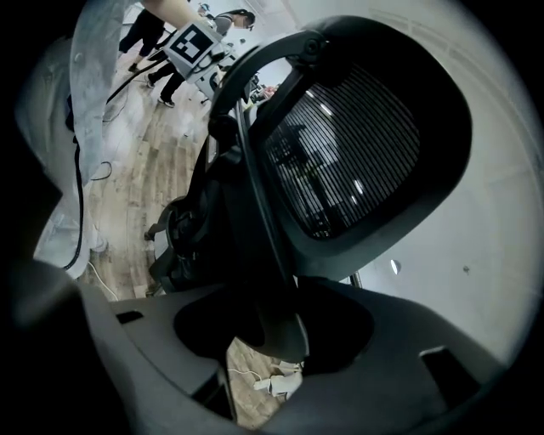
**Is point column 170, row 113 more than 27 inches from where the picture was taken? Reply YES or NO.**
YES.

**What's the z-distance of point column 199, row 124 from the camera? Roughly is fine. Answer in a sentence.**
Its depth is about 62 inches.

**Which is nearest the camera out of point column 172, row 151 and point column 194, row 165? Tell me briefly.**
Point column 172, row 151.

